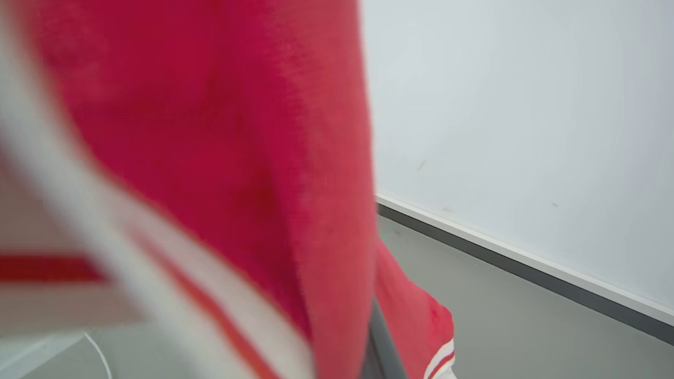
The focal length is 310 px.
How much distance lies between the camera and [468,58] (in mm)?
587

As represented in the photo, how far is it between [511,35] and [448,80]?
0.433ft

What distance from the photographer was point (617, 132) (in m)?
0.480

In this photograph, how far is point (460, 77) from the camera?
0.612 metres

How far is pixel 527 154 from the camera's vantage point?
587mm

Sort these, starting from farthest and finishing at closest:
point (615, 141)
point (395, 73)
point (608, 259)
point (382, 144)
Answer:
point (382, 144), point (395, 73), point (608, 259), point (615, 141)

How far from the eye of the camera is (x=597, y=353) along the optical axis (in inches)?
19.66

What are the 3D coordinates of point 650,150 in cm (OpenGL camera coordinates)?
(46.5, 5.8, -45.9)

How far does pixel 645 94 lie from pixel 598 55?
8.5 cm

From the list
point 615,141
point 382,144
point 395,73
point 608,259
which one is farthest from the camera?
point 382,144

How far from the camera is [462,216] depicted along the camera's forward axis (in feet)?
2.452

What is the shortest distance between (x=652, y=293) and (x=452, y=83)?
1.718 feet

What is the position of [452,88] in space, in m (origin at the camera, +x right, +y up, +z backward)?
(0.227, 0.200, -0.632)

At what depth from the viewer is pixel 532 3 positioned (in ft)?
1.595

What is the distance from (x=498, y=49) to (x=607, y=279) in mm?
471

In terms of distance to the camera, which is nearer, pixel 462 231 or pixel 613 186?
pixel 613 186

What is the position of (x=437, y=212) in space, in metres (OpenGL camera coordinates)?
(0.254, -0.060, -0.797)

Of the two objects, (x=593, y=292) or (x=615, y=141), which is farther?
(x=593, y=292)

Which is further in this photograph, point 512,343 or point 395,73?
point 395,73

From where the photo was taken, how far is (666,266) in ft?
1.643

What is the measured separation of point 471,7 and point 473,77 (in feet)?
0.378

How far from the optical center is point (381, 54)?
708 mm
